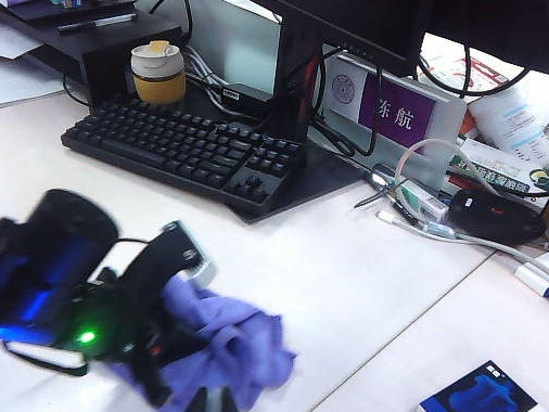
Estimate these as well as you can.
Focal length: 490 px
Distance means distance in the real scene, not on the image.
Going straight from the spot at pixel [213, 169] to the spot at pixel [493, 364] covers 41 centimetres.
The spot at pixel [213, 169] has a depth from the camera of 68 centimetres.
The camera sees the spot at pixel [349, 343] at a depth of 52 centimetres.
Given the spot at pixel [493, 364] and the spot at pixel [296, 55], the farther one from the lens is the spot at pixel [296, 55].
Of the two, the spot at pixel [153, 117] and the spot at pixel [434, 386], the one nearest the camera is the spot at pixel [434, 386].
